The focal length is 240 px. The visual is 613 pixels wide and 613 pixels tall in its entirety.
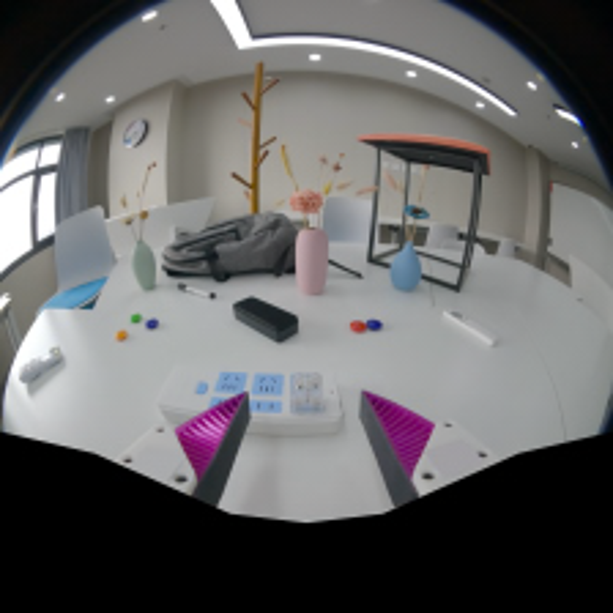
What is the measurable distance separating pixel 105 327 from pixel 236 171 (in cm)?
251.2

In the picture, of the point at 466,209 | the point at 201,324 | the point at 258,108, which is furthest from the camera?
the point at 466,209

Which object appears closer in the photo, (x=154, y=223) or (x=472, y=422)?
(x=472, y=422)

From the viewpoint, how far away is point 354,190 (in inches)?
97.76

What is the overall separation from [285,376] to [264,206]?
8.592 ft

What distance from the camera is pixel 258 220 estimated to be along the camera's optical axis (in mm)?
703

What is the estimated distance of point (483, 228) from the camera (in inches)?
103.11

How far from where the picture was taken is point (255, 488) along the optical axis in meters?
0.17

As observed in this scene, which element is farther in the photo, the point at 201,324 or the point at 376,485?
the point at 201,324

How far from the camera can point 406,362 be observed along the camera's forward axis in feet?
1.16

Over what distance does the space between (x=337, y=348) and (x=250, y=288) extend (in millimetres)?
319

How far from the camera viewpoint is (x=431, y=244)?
7.130 ft

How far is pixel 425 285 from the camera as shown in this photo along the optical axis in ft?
2.20

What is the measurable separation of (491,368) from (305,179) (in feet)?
8.62

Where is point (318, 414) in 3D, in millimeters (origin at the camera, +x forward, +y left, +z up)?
(232, -12, -113)

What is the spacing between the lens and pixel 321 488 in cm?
17.7

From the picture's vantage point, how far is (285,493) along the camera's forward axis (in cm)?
17.1

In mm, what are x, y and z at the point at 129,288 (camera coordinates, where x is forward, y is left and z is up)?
(607, 564, 54)

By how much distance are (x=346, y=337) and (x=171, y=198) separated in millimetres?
2666

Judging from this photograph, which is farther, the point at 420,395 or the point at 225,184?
the point at 225,184

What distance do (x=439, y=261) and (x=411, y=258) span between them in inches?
17.99

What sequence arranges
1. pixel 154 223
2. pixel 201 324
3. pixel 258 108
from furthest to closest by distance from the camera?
pixel 154 223 → pixel 258 108 → pixel 201 324

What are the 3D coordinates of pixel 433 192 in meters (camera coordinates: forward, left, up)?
(2.410, -1.564, 1.391)
